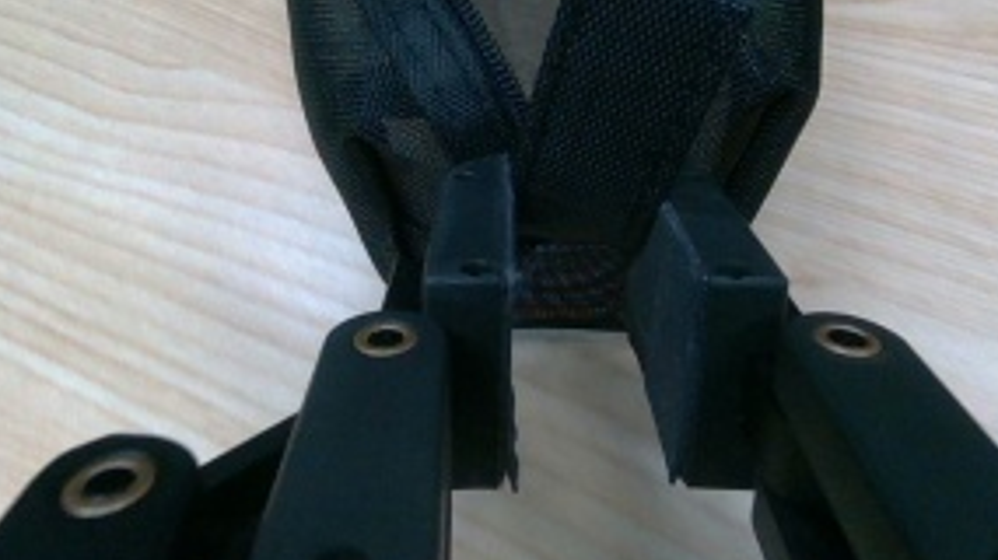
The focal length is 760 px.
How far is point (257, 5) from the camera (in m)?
0.207
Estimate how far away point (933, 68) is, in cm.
18.1
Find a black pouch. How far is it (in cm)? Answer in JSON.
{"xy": [484, 50], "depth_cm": 8.9}
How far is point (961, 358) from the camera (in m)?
0.137
